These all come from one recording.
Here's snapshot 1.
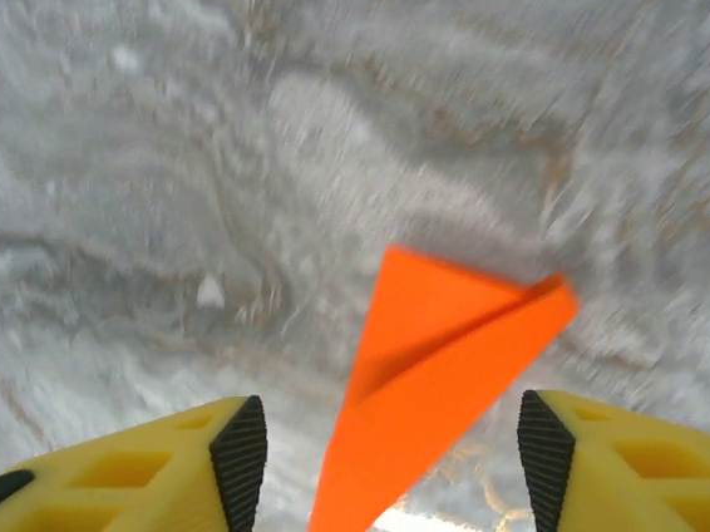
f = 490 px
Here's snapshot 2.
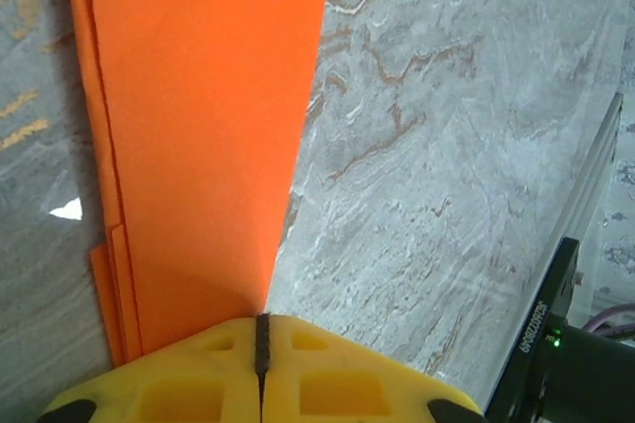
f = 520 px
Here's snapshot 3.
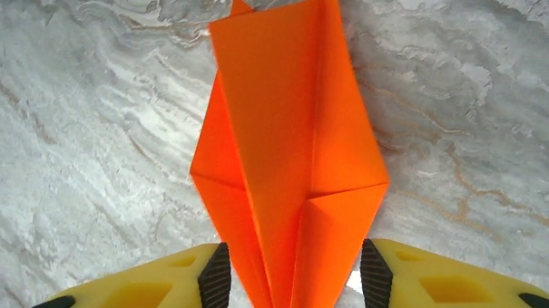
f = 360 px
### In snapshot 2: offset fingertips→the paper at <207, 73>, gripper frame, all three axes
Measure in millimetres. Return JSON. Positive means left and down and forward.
{"left_mm": 8, "down_mm": -50, "forward_mm": 2}

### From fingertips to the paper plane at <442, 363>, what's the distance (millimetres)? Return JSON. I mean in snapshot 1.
{"answer_mm": 107}

